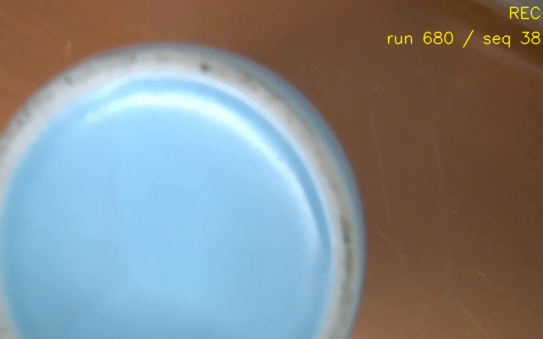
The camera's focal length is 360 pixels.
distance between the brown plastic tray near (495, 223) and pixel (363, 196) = 5 cm
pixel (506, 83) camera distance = 16 cm
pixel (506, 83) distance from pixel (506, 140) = 2 cm
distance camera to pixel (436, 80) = 16 cm
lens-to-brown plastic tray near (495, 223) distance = 16 cm
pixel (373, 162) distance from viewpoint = 16 cm
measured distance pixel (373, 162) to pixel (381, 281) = 5 cm
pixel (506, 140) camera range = 16 cm
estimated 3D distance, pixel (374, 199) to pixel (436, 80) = 5 cm
